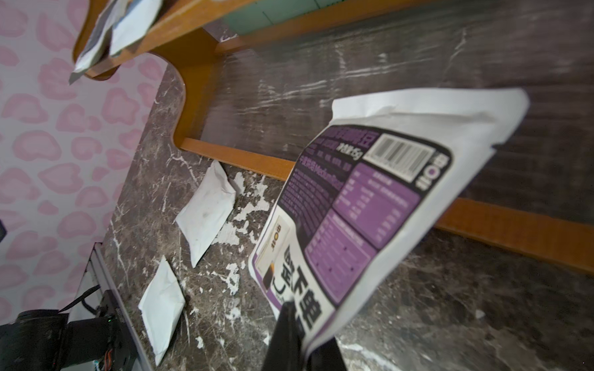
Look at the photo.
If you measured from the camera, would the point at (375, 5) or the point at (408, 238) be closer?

the point at (408, 238)

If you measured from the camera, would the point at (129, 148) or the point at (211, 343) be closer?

the point at (211, 343)

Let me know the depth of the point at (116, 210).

59.4 cm

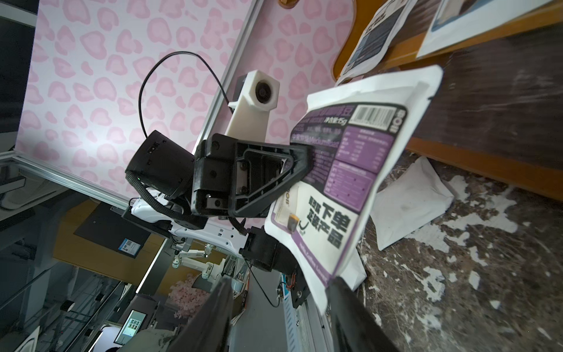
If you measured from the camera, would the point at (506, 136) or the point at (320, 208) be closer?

the point at (320, 208)

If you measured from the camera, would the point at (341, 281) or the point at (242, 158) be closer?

the point at (341, 281)

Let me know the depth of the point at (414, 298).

23.8 cm

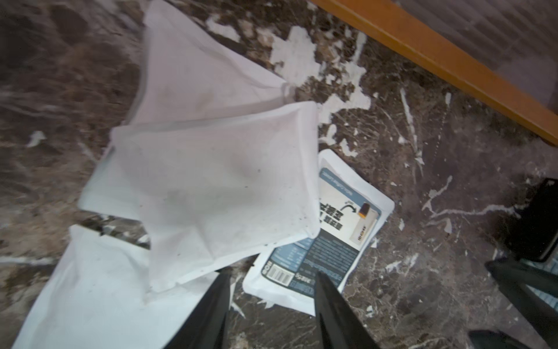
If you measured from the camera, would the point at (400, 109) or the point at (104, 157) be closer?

the point at (104, 157)

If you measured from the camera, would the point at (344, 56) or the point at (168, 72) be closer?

the point at (168, 72)

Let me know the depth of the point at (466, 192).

21.9 cm

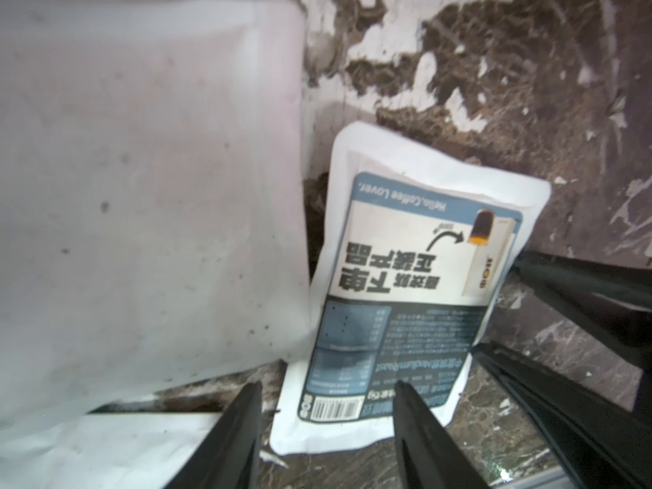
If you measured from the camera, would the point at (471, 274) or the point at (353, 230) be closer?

the point at (353, 230)

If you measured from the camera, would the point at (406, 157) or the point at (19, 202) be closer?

the point at (19, 202)

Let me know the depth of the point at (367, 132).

9.0 cm

